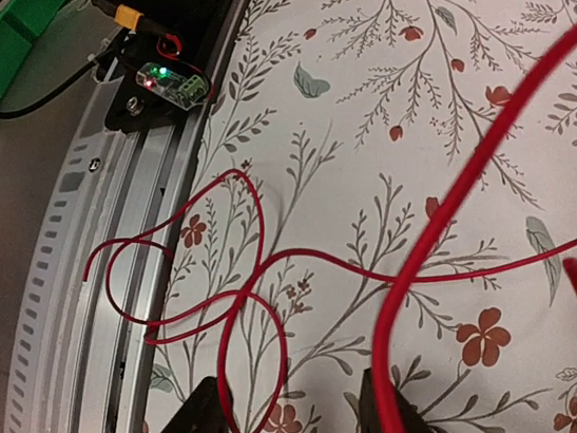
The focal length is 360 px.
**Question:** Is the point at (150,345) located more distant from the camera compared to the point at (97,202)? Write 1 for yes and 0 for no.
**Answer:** 0

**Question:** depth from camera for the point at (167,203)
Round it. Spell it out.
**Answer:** Eighteen centimetres

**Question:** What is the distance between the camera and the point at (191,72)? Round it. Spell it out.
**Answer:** Nineteen centimetres

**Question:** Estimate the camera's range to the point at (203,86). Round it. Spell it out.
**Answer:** Eighteen centimetres

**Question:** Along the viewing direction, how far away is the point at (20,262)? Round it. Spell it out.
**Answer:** Twenty-two centimetres

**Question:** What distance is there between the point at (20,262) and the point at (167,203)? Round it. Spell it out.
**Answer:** Fifteen centimetres

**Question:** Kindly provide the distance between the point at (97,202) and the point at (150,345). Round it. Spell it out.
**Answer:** Ten centimetres

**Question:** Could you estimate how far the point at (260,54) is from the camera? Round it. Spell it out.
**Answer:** Nineteen centimetres

